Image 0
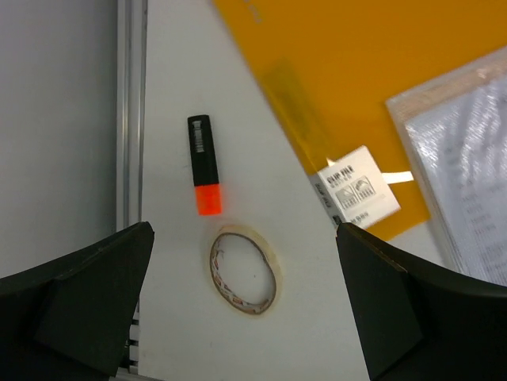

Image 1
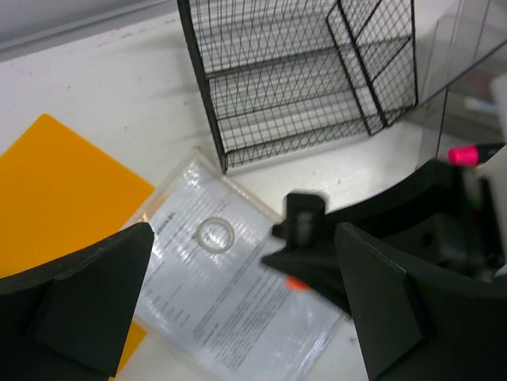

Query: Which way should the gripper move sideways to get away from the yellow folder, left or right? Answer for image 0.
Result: left
